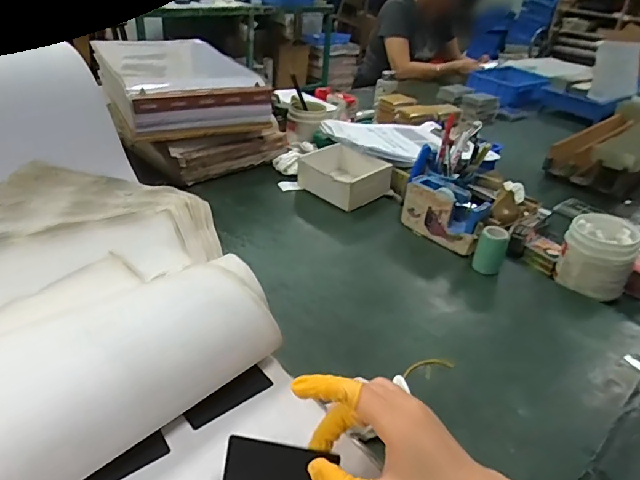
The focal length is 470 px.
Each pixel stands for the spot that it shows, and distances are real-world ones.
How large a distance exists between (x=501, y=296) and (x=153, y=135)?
615mm

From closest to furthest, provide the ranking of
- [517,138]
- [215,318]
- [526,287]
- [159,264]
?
[215,318] < [159,264] < [526,287] < [517,138]

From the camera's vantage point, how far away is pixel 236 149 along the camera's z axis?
0.896m

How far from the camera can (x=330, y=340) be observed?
55.6 centimetres

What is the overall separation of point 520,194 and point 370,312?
0.398 m

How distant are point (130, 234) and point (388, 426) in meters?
0.440

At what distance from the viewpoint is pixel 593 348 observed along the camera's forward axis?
58.3cm

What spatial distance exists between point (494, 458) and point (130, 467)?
33.6 cm

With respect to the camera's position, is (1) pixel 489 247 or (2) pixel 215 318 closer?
(2) pixel 215 318

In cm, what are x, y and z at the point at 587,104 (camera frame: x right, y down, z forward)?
(75.6, -38.4, 133.8)

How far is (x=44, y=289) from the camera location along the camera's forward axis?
0.531 m

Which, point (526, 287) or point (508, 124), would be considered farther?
point (508, 124)

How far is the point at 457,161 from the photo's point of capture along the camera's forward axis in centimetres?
84.7

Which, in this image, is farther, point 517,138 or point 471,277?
point 517,138

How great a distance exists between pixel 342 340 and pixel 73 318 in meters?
0.289

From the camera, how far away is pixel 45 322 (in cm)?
39.3

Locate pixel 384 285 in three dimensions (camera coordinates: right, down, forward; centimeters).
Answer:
(8.9, 6.3, 65.4)

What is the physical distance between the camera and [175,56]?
3.343ft

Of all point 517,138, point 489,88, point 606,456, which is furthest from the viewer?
point 489,88

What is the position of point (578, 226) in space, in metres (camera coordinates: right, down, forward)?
(0.368, -0.020, 0.675)

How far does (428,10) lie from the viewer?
5.682ft

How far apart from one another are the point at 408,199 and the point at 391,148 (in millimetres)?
219

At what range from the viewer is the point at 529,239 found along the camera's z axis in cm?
76.7
